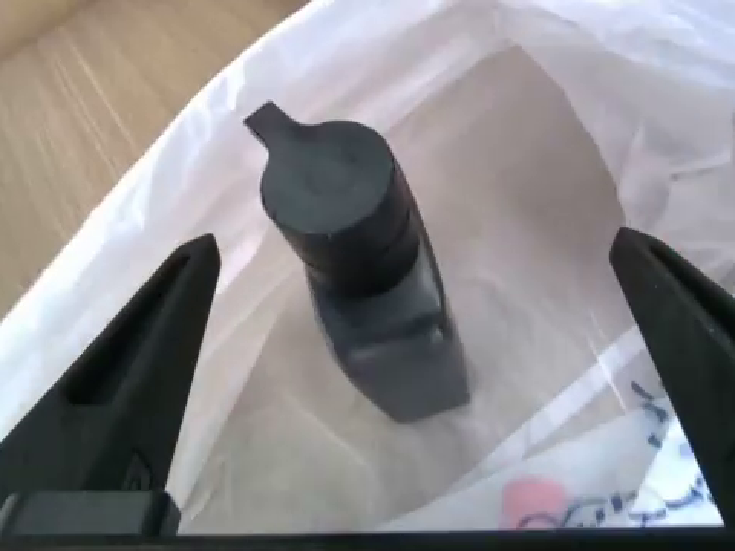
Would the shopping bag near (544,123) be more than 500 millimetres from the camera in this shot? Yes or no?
No.
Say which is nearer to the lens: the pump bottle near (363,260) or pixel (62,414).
pixel (62,414)
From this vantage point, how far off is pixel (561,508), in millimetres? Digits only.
168
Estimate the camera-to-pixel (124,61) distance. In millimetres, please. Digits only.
372
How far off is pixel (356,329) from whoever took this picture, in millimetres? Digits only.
126
